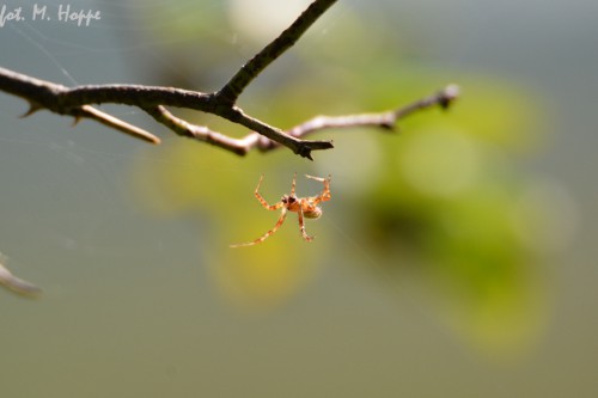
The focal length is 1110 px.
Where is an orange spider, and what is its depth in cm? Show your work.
Pixel: (294, 207)
Endpoints: (231, 245), (329, 188)
Size in the image = √((329 − 231)² + (245 − 188)²) = 113 px
Physical size ≈ 1.8 cm
Depth = focal length × physical size / size in the image = 1110 × 1.8 / 113 = 17.7 cm
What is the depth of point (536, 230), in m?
0.15
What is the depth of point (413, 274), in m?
0.15
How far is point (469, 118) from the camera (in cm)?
15.8
